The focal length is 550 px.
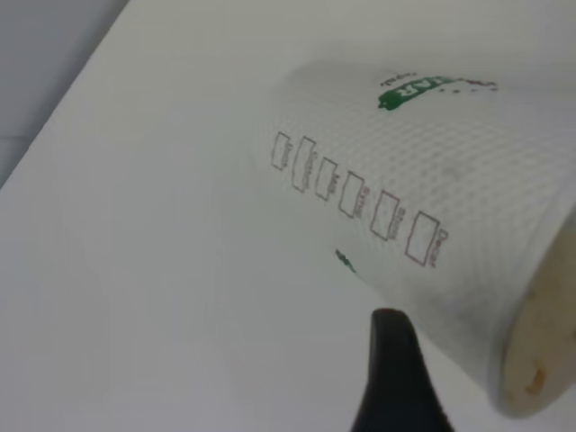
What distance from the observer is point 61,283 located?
1.387 feet

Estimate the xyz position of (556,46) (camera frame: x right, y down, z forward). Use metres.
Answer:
(0.094, -0.063, 0.200)

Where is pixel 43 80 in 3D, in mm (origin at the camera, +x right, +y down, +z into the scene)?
(-177, -101, 394)

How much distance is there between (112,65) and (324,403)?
255 millimetres

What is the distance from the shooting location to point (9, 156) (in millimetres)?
455

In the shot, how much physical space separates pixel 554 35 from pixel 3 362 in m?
0.494

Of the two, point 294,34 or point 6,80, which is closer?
point 294,34

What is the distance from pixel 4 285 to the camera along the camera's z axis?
0.481 meters

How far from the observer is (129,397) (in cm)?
37.2

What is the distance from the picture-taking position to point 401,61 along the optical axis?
0.239 metres

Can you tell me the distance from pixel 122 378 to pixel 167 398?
0.157 feet

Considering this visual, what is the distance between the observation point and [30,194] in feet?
1.460

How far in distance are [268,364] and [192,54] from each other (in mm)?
180

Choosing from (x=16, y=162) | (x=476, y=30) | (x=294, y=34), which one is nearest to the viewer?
(x=476, y=30)

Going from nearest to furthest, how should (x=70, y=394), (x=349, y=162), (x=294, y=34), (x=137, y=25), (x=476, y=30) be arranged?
(x=349, y=162), (x=476, y=30), (x=294, y=34), (x=137, y=25), (x=70, y=394)

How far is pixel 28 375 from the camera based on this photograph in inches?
18.22

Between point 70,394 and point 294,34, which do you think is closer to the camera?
point 294,34

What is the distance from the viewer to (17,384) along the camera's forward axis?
18.72 inches

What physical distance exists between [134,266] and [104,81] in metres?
0.127

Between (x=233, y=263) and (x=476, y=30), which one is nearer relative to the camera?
(x=476, y=30)

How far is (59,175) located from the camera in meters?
0.416

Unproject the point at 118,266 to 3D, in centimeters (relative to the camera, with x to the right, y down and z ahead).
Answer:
(-11.9, 3.0, 37.6)

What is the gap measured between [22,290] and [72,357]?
0.086 meters
